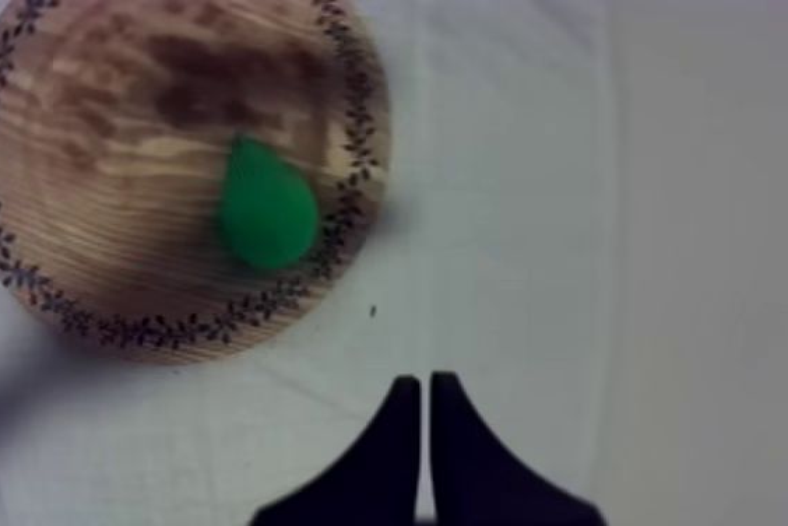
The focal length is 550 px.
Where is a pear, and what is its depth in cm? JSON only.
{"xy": [264, 210], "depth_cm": 29.5}
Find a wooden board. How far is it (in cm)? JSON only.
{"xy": [88, 139], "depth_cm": 28.3}
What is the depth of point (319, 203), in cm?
35.5
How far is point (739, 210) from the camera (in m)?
0.40
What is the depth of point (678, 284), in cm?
44.7
